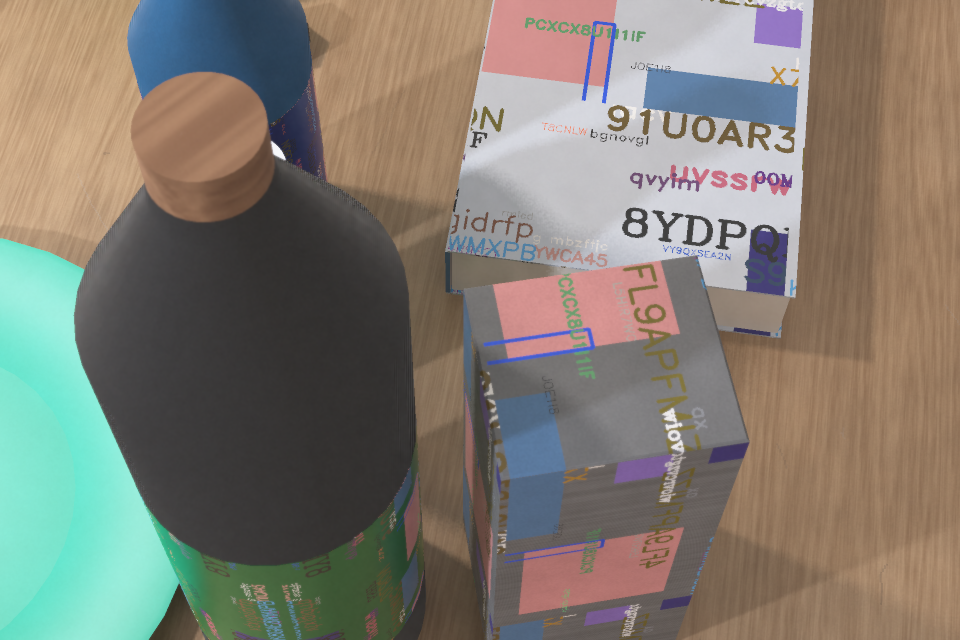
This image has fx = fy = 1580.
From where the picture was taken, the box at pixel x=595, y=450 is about 0.45 meters away.
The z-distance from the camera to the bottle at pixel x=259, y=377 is 0.38 meters.
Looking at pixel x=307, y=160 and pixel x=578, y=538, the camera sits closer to pixel x=578, y=538.
